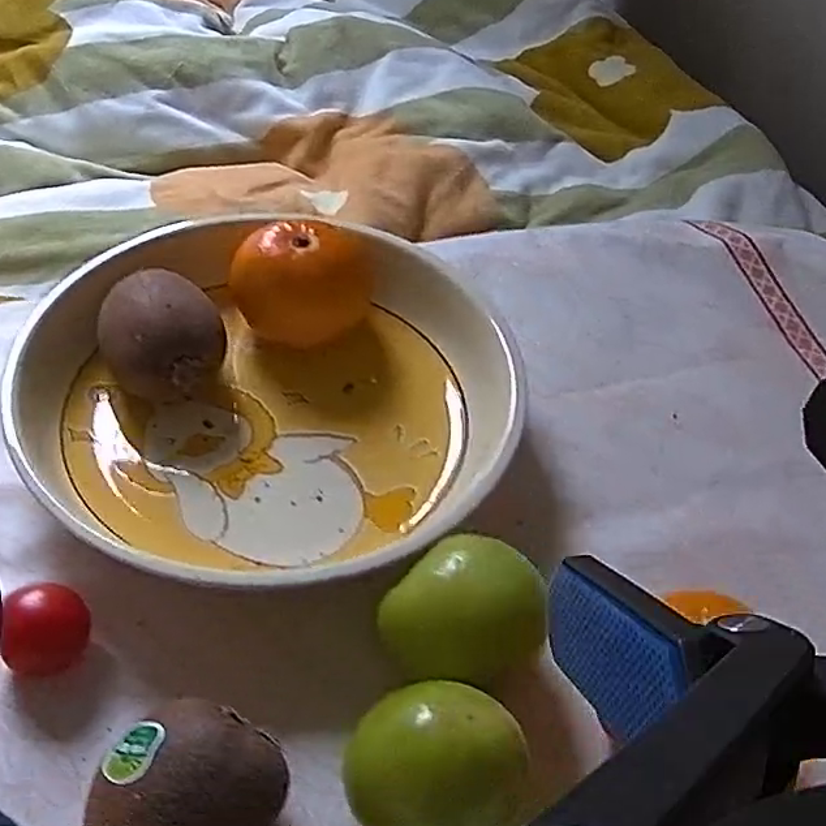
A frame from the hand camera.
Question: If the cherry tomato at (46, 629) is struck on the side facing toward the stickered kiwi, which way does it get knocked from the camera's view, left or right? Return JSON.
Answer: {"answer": "left"}

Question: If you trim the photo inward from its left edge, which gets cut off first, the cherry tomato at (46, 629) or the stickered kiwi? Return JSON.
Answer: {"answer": "the cherry tomato"}

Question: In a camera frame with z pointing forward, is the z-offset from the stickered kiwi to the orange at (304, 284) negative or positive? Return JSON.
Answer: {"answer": "positive"}

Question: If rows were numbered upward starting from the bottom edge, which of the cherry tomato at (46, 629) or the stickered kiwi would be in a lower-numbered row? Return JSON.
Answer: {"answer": "the stickered kiwi"}

